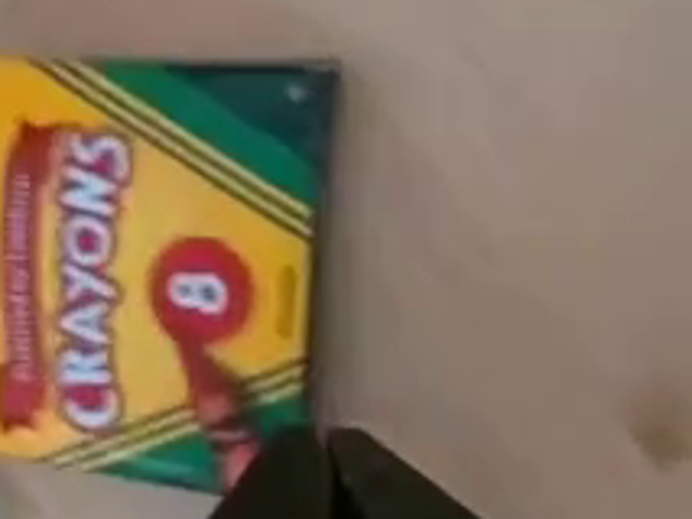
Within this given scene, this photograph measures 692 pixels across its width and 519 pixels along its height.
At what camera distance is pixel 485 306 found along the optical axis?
0.167 meters

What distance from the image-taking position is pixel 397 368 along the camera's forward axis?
0.172 meters

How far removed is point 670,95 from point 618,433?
5.0 centimetres

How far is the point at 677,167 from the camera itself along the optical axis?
15.8 cm

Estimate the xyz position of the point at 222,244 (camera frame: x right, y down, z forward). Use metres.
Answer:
(-0.020, -0.002, 0.167)

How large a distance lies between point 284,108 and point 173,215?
0.025 metres

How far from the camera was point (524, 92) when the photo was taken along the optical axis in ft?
0.534

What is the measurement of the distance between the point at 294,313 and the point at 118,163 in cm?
3.8

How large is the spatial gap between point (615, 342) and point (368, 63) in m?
0.057

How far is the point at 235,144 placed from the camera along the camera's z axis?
0.166 metres

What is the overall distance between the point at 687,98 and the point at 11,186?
0.108 meters

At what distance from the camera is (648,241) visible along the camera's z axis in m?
0.159

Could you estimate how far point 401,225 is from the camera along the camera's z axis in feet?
0.558

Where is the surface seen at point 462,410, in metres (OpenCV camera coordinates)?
(0.018, 0.024, 0.170)

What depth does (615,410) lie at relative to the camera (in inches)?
6.43

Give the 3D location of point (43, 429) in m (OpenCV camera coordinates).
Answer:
(-0.053, 0.030, 0.181)

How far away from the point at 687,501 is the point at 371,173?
2.70 inches

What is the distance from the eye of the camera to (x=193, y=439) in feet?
0.569
